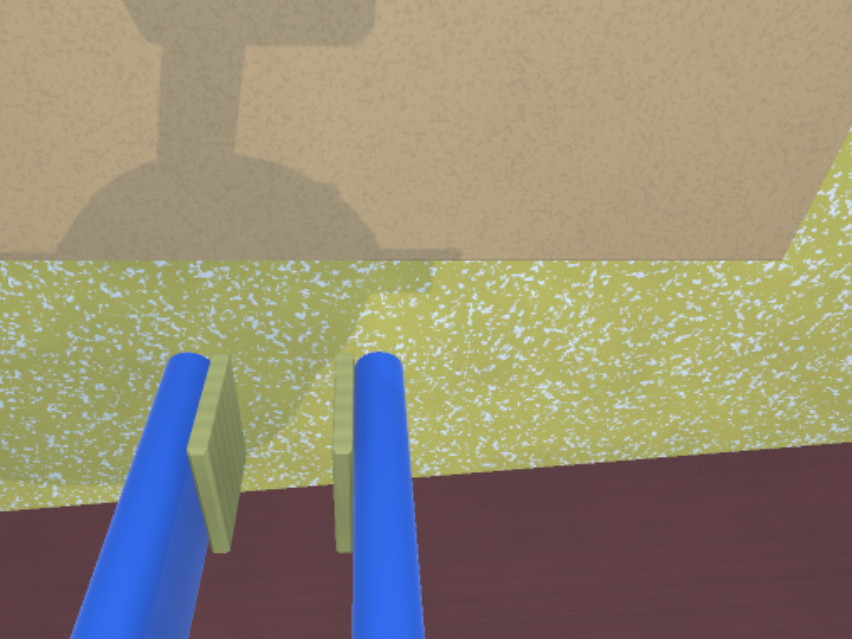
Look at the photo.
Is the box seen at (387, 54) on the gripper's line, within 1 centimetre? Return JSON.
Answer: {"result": false}
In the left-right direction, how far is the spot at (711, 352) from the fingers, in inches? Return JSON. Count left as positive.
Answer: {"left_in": -6.1}
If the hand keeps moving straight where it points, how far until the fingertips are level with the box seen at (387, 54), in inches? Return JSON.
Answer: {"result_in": 3.5}
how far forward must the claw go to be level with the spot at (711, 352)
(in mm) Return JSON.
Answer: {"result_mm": 129}
